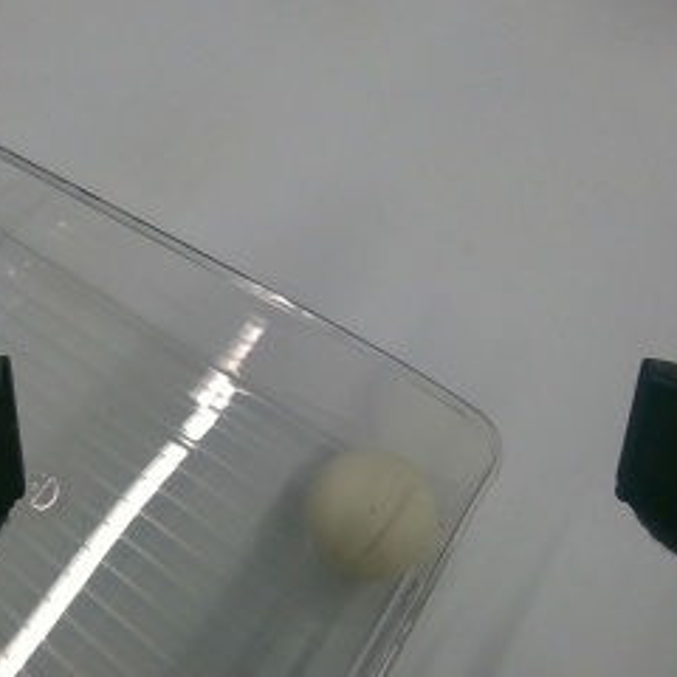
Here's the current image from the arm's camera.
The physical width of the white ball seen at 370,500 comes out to 4 cm.
